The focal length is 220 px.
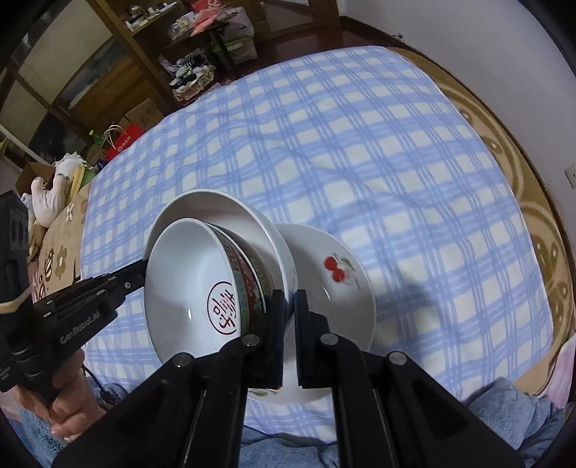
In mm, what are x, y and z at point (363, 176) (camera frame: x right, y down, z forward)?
(93, -75, 252)

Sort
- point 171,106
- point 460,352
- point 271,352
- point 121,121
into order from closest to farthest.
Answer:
point 271,352 → point 460,352 → point 121,121 → point 171,106

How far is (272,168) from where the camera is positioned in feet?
0.928

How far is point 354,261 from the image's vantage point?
20.1 cm

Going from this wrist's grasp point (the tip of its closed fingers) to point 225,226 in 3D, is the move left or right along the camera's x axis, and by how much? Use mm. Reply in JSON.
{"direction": "left", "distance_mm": 47}

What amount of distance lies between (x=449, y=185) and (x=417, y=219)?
7.8cm

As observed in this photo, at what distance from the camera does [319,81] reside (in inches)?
12.83

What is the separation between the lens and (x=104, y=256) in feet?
1.142

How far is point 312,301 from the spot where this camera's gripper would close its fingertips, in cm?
10.4

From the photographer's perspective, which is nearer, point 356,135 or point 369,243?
point 369,243

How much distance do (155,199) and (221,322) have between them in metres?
0.292

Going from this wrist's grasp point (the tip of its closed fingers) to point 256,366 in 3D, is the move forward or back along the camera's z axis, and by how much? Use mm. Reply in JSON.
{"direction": "back", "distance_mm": 59}

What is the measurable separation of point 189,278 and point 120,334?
284mm

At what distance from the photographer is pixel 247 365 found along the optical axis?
0.070m

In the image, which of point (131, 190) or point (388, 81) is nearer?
point (388, 81)

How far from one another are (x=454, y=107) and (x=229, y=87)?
45.3cm

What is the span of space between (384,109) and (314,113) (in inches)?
4.39

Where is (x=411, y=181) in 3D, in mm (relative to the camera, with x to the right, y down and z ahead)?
(154, -71, 238)

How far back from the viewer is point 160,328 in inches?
5.92

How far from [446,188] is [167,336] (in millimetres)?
339

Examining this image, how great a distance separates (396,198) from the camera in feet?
0.737

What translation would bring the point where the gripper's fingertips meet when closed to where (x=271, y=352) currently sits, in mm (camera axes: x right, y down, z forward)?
(-7, 7, -54)

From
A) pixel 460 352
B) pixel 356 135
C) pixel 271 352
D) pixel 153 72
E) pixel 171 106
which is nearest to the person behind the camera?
pixel 271 352

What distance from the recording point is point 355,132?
10.75 inches

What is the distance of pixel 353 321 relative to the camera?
0.642 feet

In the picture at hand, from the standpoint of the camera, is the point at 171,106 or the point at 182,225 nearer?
the point at 182,225

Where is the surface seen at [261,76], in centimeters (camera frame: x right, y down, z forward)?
(-5.4, -34.2, 37.5)
